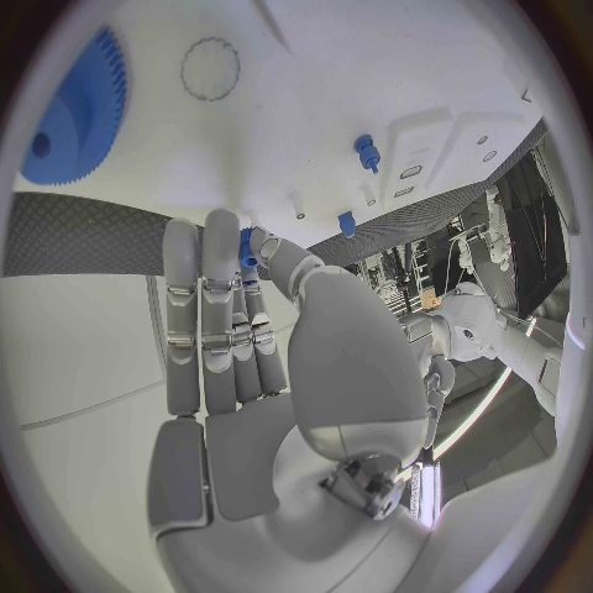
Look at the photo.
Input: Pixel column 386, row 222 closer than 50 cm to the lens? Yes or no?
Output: Yes.
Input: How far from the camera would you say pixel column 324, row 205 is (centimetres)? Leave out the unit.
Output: 17.3
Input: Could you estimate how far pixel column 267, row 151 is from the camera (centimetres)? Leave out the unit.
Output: 8.9
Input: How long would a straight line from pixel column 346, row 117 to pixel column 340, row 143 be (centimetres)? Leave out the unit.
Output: 2.0
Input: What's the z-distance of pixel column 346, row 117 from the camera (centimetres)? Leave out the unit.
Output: 7.5
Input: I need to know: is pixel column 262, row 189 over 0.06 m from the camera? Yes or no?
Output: Yes.
